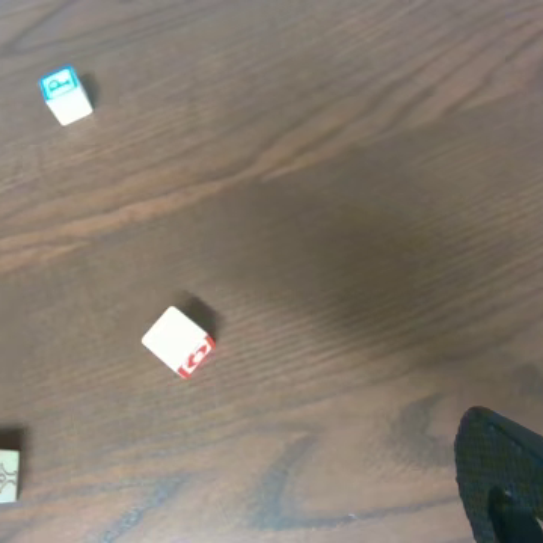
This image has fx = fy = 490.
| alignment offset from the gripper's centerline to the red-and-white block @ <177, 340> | Left 0.022 m / down 0.093 m |
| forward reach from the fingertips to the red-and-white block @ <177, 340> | 0.183 m |
